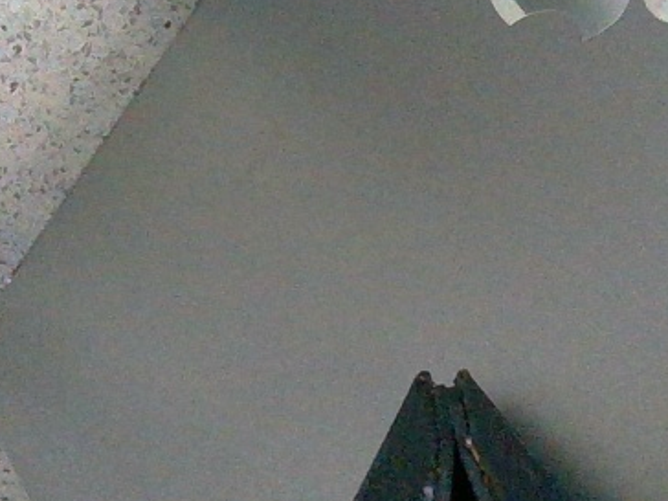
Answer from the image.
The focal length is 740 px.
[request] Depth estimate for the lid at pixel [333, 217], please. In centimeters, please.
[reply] The camera sees the lid at pixel [333, 217] at a depth of 11.9 cm.
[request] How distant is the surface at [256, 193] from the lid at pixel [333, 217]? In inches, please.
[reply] As the crow flies, the lid at pixel [333, 217] to the surface at [256, 193] is 1.0 in.
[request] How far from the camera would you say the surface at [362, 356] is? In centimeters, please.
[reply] The distance between the lens and the surface at [362, 356] is 11.0 cm.
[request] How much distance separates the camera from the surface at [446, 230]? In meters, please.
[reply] The surface at [446, 230] lies at roughly 0.106 m from the camera.
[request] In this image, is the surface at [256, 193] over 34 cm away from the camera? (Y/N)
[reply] N
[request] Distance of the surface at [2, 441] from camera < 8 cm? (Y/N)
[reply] N
